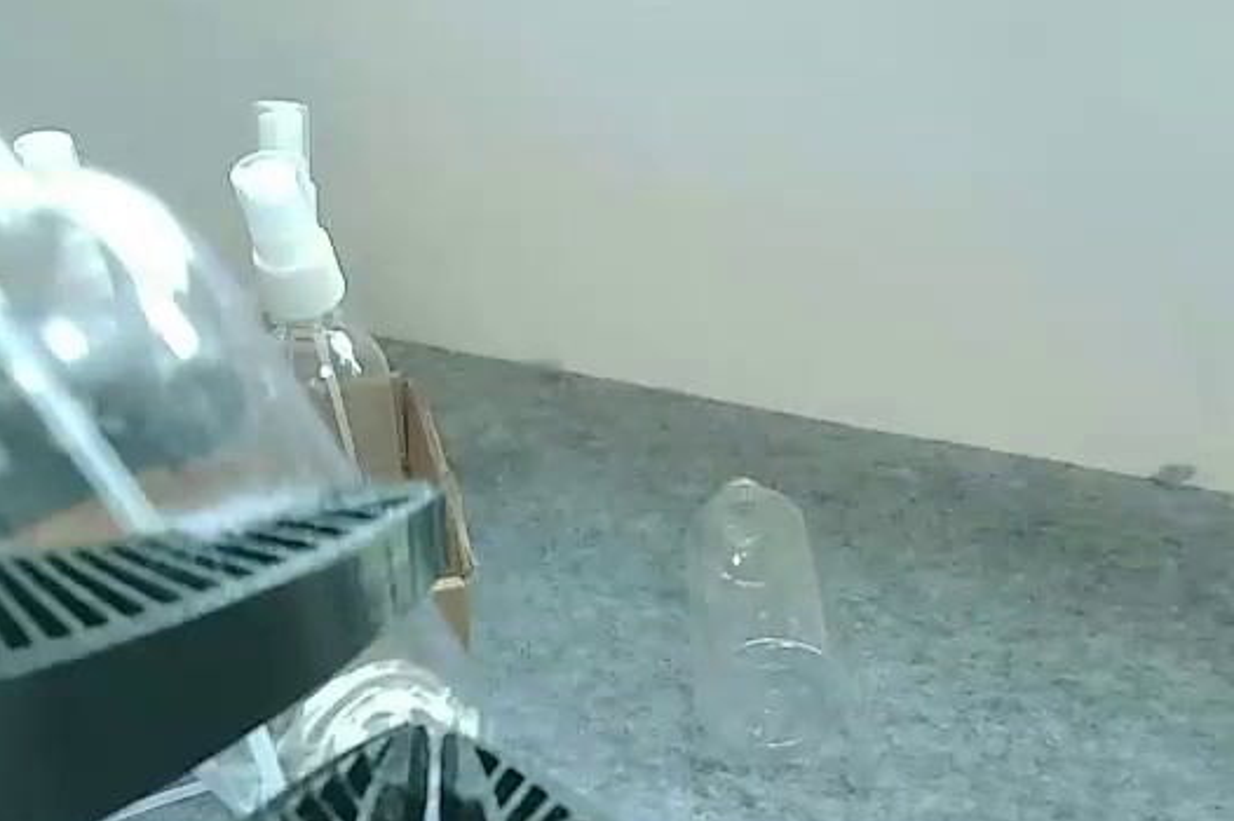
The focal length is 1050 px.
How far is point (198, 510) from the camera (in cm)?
11.2
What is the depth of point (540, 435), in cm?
45.7
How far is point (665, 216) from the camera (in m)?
0.450
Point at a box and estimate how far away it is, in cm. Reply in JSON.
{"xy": [397, 442], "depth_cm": 35.8}
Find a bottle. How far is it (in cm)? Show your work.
Position in the image: (761, 653)
Edges: (694, 627), (822, 612)
Size in pixels = sqrt((822 - 694)^2 + (627 - 612)^2) = 129 px
Actual size: about 4.3 cm
Depth = focal length * actual size / size in pixels = 1050 * 4.3 / 129 = 35.0 cm
